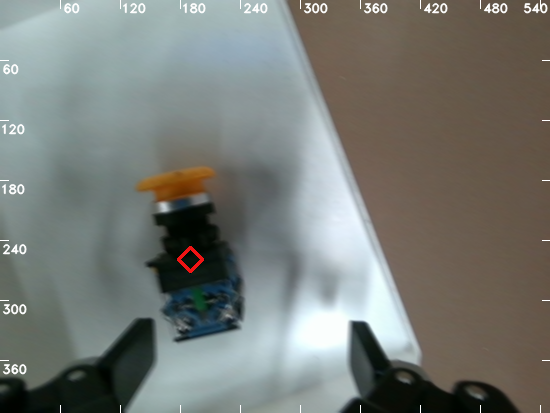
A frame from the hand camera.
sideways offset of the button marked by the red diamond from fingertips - 31 millimeters left
